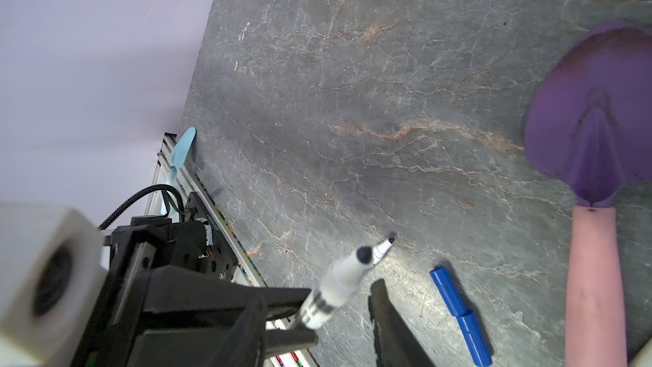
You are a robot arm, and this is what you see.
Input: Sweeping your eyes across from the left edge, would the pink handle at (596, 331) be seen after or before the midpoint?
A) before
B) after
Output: B
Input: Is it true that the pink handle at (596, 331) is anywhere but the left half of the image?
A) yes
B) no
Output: A
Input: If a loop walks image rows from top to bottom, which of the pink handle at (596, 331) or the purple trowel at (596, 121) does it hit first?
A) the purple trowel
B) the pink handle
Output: A
